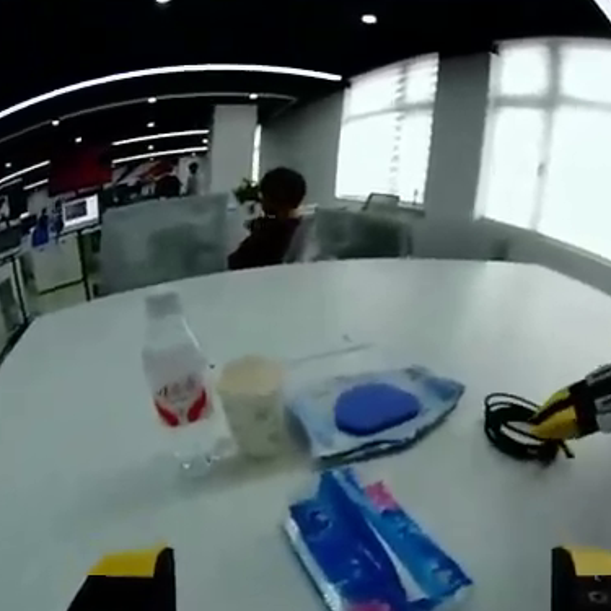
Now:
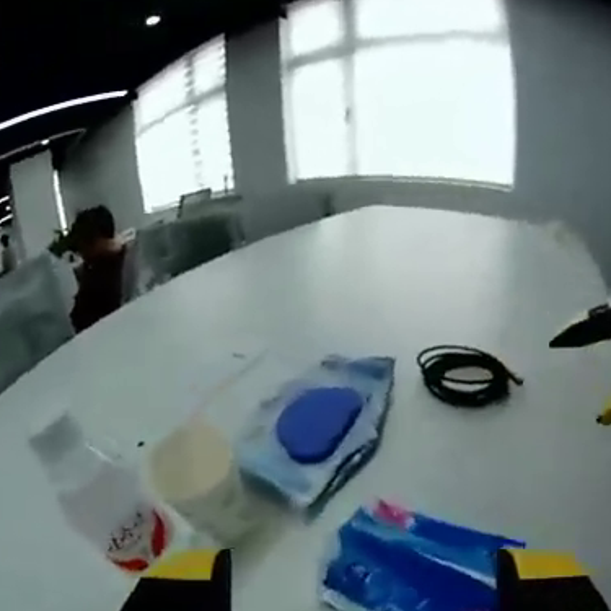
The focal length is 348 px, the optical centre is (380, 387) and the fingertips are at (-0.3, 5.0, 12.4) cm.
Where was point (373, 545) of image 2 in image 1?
[342, 503]
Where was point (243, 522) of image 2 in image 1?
[269, 443]
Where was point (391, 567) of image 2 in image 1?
[346, 530]
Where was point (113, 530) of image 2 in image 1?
[168, 383]
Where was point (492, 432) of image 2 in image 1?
[515, 483]
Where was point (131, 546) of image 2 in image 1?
[174, 401]
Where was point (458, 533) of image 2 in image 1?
[421, 538]
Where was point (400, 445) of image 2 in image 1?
[429, 455]
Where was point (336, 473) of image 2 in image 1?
[360, 447]
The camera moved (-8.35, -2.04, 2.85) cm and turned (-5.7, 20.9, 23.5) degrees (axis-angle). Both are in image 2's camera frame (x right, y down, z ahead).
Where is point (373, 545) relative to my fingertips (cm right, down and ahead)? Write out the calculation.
Same point in image 1: (342, 503)
Lens distortion: small
Corrected for the turn = (342, 503) rotated by (5.7, -20.9, -23.5) degrees = (257, 507)
Shift in x = 257 - 373 = -116 px
Pixels from centre = 257 - 380 = -123 px
Depth = (focal length * move right - pixels from centre * move ahead) / shift = (348 * (-8.35) - (-123) * 2.85) / (-116) = (-2905.8 - (-350.55)) / (-116) = -2555.25 / (-116) = 22.0 cm
Right of the camera: about -0.5 cm
Down from the camera: about 10.8 cm
Offset = (right, down, depth) - fingertips = (-0.5, 10.8, 22.0) - (-0.3, 5.0, 12.4) = (-0.2, 5.8, 9.6) cm
Between the fingers? no
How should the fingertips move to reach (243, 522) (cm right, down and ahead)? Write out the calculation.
Same point in image 1: (269, 443)
Lens distortion: too large to triangulate
Depth: about 24.8 cm
Right of the camera: about -10.9 cm
Down from the camera: about 10.8 cm
Offset = (right, down, depth) - fingertips = (-10.9, 10.8, 24.8) - (-0.3, 5.0, 12.4) = (-10.6, 5.8, 12.4) cm
Between the fingers? no
